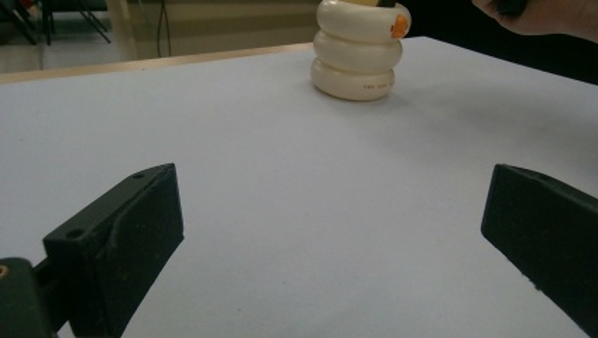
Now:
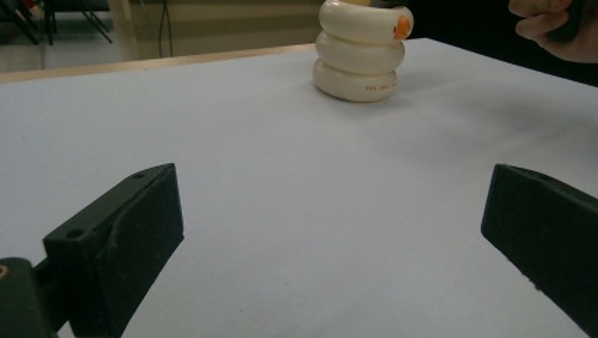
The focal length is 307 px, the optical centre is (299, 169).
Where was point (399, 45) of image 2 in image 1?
[397, 44]
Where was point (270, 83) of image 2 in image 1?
[268, 83]
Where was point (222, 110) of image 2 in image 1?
[220, 110]
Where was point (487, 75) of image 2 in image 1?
[485, 73]
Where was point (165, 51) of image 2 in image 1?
[164, 51]
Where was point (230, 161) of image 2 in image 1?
[228, 160]
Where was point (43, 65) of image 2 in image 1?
[41, 65]
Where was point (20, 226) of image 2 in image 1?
[18, 226]
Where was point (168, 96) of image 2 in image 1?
[166, 96]
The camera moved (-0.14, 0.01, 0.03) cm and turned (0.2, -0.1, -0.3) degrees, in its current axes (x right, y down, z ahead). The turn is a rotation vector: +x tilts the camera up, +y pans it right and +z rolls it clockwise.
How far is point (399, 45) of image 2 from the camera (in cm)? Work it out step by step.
Same point in image 1: (397, 44)
Lens distortion: small
With the camera's turn undone = (397, 44) rotated by (-0.2, 0.1, 0.3) degrees = (398, 46)
Parallax in x = 398 - 399 = -1 px, too small to triangulate
Estimated depth ≈ 32.9 cm
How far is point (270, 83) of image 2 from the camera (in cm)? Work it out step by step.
Same point in image 1: (268, 83)
Lens distortion: small
With the camera's turn undone = (268, 83) rotated by (-0.2, 0.1, 0.3) degrees = (269, 84)
Parallax in x = 269 - 270 = -1 px, too small to triangulate
Estimated depth ≈ 37.9 cm
